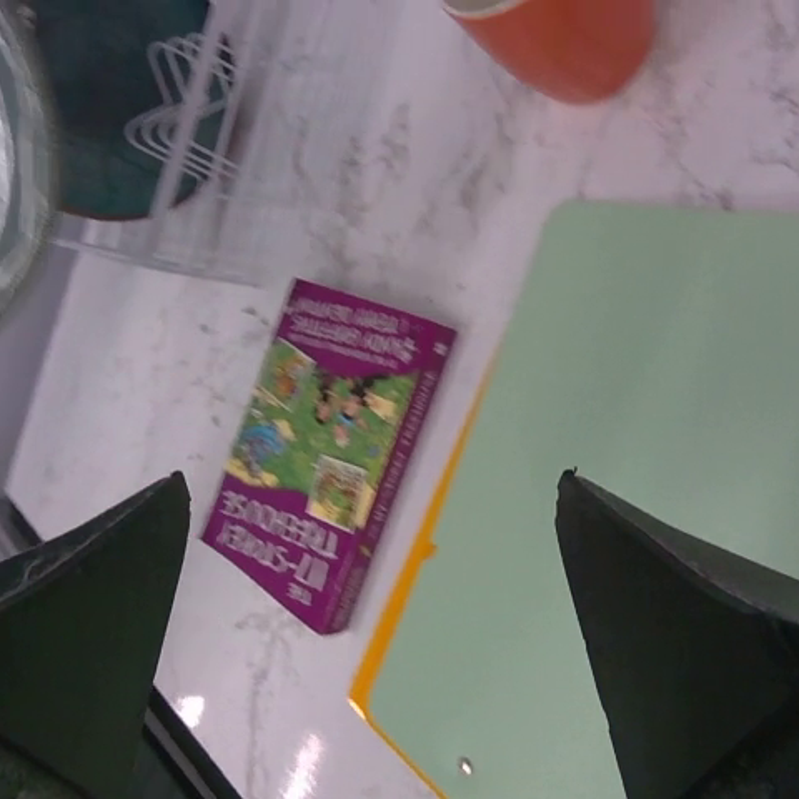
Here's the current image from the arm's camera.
<question>What length does the purple book have?</question>
<answer>about 0.194 m</answer>
<question>How far into the scene is the green board, counting from the camera?</question>
<answer>about 0.280 m</answer>
<question>Can you measure the orange cup at (576, 50) to the green board at (713, 362)?</question>
<answer>about 0.156 m</answer>
<question>between the purple book and the dish rack which is further from camera</question>
<answer>the dish rack</answer>
